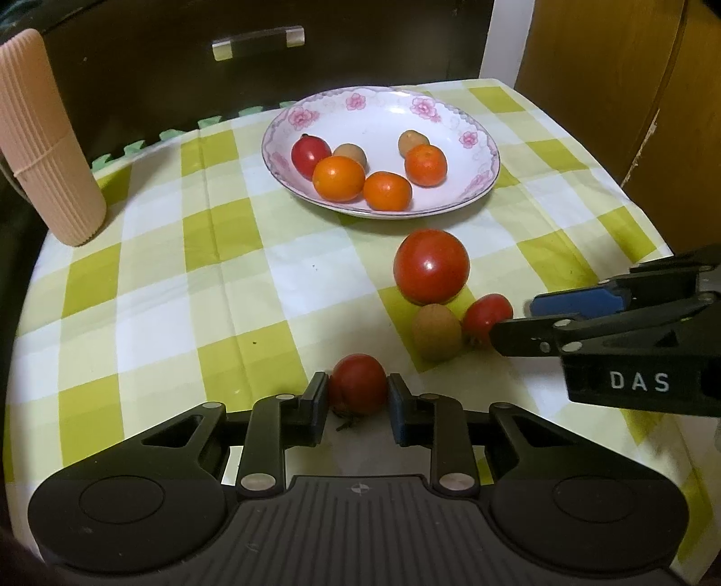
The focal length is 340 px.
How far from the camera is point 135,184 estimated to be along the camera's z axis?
0.828 ft

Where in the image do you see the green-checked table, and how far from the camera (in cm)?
(180, 280), 20.2 cm

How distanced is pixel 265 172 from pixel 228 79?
142mm

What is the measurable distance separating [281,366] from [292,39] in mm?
304

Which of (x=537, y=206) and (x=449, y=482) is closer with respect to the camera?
(x=449, y=482)

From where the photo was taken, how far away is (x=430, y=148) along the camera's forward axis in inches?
8.97

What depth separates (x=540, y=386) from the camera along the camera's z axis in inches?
6.92

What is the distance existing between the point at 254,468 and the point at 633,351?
10.4 centimetres

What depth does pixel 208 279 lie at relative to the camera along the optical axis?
203mm

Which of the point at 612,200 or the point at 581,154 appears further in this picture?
the point at 581,154

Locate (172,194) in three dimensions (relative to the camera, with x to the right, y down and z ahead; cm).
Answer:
(-16.0, -9.5, 24.5)

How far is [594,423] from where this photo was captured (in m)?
0.162

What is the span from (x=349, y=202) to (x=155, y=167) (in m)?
0.205

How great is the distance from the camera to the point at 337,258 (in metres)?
0.217

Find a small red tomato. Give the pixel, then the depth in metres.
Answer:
(358,383), 0.144 metres

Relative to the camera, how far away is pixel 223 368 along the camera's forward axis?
174mm

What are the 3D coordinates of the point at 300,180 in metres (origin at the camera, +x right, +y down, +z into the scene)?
(-0.042, -0.090, 0.230)

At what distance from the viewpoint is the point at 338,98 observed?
27.6cm

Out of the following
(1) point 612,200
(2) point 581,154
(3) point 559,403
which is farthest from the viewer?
(2) point 581,154
